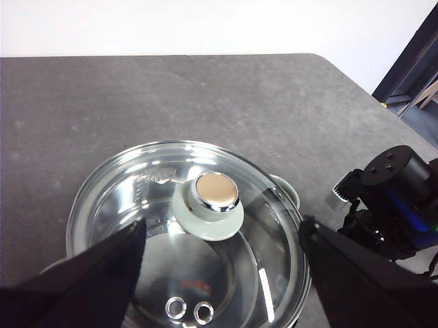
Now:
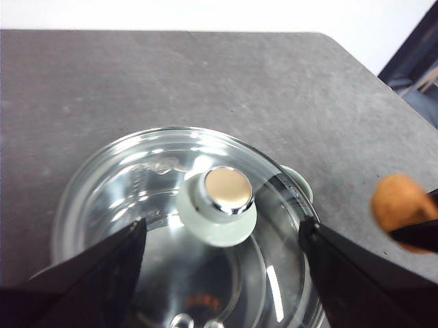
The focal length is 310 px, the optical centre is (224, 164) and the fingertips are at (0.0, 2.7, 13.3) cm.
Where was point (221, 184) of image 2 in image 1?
[210, 187]
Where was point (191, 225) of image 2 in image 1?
[186, 223]
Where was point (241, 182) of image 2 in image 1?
[228, 185]
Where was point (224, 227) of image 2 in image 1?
[215, 224]
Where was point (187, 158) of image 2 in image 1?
[182, 169]
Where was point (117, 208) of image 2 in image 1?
[122, 214]
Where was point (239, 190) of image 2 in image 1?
[227, 192]
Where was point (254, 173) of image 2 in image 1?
[242, 179]
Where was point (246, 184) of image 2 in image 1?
[232, 186]
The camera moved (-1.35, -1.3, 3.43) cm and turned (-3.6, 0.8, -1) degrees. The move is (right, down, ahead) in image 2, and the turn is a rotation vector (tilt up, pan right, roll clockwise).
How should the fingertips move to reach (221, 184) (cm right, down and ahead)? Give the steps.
Match in image 1: (210, 187)
Lens distortion: small
Corrected for the turn = (210, 187) rotated by (3.6, -0.8, 1) degrees = (205, 167)
Shift in y = 167 - 184 = -17 px
Pixels from centre = 167 - 164 = 3 px
Depth = (focal length * move down - pixels from centre * move ahead) / shift = (310 * (-1.3) - 3 * 3.43) / (-17) = (-403 - 10.29) / (-17) = -413.29 / (-17) = 24.3 cm
Right of the camera = (x - centre x) * depth / focal length = (221 - 224) * 24.3 / 310 = -0.2 cm
Down from the camera = (y - centre y) * depth / focal length = (184 - 164) * 24.3 / 310 = 1.6 cm
Offset = (right, down, depth) - fingertips = (-0.2, 1.6, 24.3) - (0.0, 2.7, 13.3) = (-0.2, -1.1, 11.0) cm
Would the fingertips close on that exact spot? no
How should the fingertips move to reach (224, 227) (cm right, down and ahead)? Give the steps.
Match in image 1: (215, 224)
Lens distortion: small
Corrected for the turn = (215, 224) rotated by (3.6, -0.8, 1) degrees = (210, 204)
Shift in y = 204 - 227 = -23 px
Pixels from centre = 204 - 164 = 40 px
Depth = (focal length * move down - pixels from centre * move ahead) / shift = (310 * (-1.3) - 40 * 3.43) / (-23) = (-403 - 137.2) / (-23) = -540.2 / (-23) = 23.5 cm
Right of the camera = (x - centre x) * depth / focal length = (224 - 224) * 23.5 / 310 = 0.0 cm
Down from the camera = (y - centre y) * depth / focal length = (227 - 164) * 23.5 / 310 = 4.8 cm
Offset = (right, down, depth) - fingertips = (0.0, 4.8, 23.5) - (0.0, 2.7, 13.3) = (0.0, 2.1, 10.2) cm
Would the fingertips close on that exact spot? no
